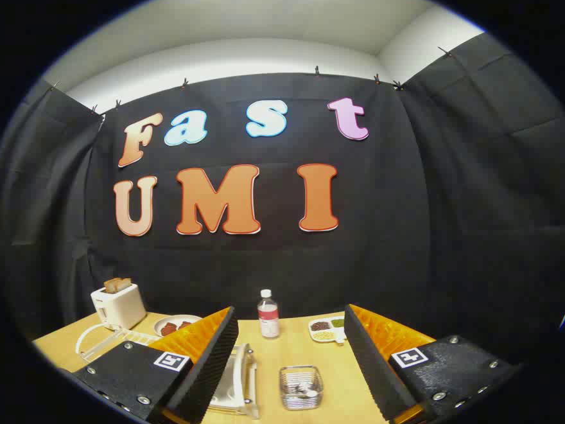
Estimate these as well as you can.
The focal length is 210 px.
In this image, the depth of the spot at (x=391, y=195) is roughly 794 mm.
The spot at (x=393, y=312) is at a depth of 735 mm.
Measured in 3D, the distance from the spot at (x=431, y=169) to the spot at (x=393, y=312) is 742 mm.
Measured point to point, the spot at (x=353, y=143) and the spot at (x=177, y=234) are 878 mm apart.
